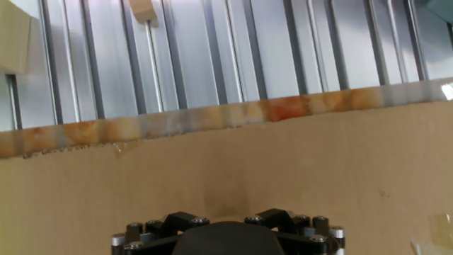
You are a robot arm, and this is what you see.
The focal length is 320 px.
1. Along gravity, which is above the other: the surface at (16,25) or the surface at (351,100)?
The surface at (16,25)
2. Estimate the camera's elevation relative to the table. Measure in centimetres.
~31.0 cm
